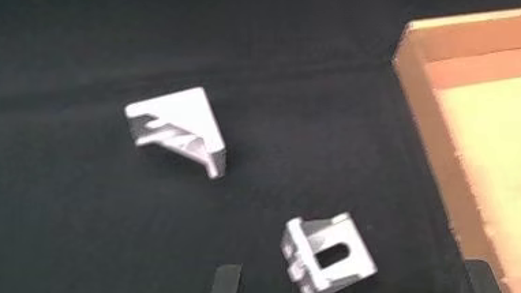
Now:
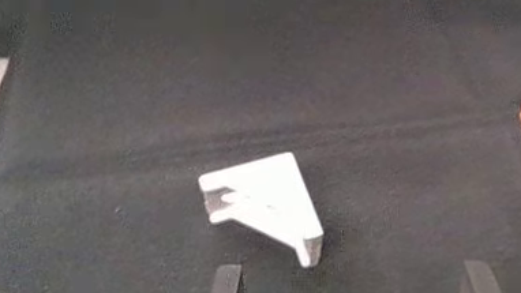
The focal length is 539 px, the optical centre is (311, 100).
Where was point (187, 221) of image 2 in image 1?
[117, 145]
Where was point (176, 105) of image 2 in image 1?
[106, 50]
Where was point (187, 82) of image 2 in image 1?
[115, 30]
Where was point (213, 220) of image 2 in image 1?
[138, 143]
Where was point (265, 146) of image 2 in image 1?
[180, 81]
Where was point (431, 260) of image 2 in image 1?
[312, 172]
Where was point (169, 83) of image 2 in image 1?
[100, 31]
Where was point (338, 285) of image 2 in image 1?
[239, 191]
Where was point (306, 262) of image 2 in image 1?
[213, 174]
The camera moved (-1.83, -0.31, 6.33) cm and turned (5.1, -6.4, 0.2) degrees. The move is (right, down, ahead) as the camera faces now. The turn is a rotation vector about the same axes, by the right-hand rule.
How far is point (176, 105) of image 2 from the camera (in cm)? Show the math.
Match in image 1: (106, 50)
Lens distortion: small
With the camera's turn undone = (106, 50) rotated by (-5.1, 6.4, -0.2) degrees = (173, 100)
Shift in y = 100 − 105 = -5 px, too small to triangulate
Depth ≈ 27.8 cm
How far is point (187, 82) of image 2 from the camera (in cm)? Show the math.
Match in image 1: (115, 30)
Lens distortion: small
With the camera's turn undone = (115, 30) rotated by (-5.1, 6.4, -0.2) degrees = (182, 80)
Shift in x = 182 − 187 = -5 px, too small to triangulate
Depth ≈ 28.7 cm
